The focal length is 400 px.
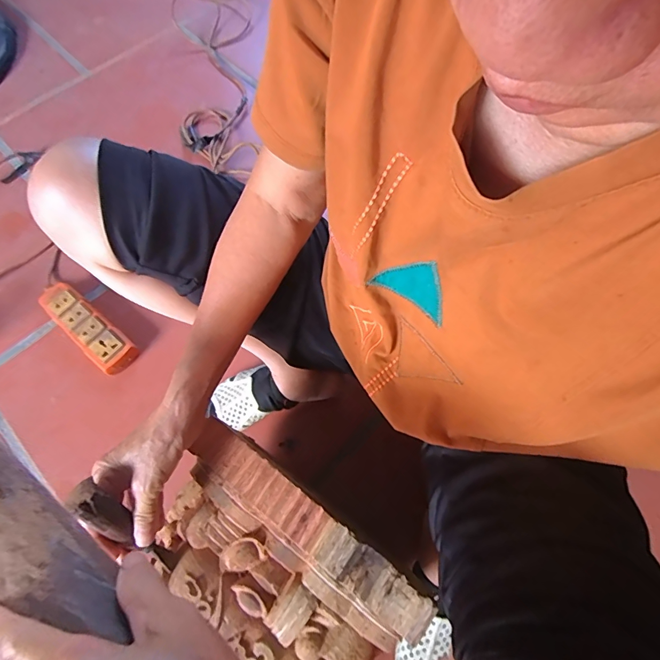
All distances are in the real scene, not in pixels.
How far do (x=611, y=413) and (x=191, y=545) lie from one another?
0.40m

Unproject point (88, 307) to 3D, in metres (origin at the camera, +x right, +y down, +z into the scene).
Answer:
(-0.417, -0.038, 0.696)

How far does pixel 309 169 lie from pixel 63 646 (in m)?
0.32

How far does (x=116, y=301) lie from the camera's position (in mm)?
743

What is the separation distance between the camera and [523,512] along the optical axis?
29.7 centimetres

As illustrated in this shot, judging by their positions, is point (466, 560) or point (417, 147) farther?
point (466, 560)

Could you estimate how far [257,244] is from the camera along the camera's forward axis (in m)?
0.37

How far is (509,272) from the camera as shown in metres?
0.23

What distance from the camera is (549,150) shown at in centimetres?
18.2

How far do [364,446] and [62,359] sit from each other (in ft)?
1.76

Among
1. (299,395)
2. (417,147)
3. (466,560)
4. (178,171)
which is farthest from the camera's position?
(299,395)

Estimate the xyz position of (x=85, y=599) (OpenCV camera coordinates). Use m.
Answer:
(-0.129, 0.142, 0.212)

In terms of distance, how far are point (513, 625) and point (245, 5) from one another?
1355 millimetres

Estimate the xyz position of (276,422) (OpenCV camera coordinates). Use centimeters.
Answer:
(-8.5, 14.8, 64.4)

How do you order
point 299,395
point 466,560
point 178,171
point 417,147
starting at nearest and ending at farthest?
point 417,147
point 466,560
point 178,171
point 299,395

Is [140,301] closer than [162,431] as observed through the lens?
No

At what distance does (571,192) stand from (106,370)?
0.69 m

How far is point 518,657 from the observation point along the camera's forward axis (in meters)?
0.23

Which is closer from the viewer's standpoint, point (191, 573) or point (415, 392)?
point (415, 392)

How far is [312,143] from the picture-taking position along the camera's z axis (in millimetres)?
285

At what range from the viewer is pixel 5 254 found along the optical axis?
76.8cm

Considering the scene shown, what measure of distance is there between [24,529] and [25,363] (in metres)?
0.59

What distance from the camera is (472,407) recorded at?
0.32 meters
